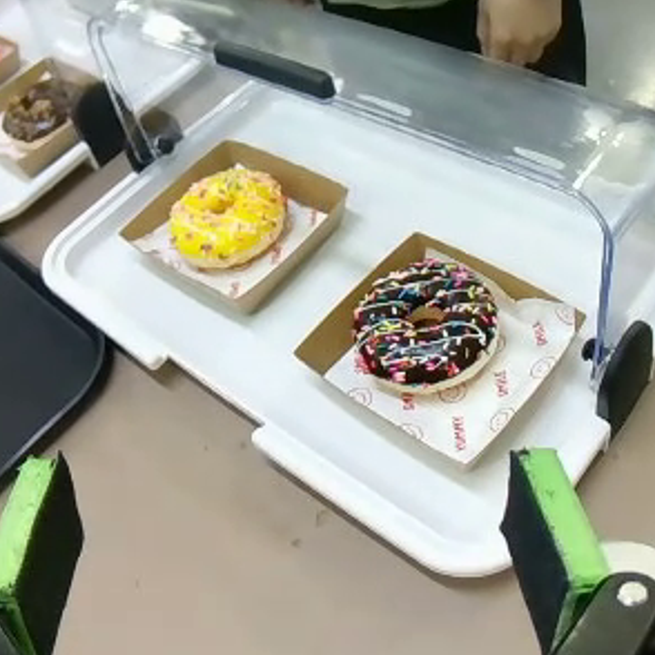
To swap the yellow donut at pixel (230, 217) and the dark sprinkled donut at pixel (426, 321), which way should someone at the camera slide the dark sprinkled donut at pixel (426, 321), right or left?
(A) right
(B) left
(B)
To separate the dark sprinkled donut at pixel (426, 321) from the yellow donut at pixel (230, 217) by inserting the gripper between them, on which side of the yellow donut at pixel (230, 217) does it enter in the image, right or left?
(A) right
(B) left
(A)
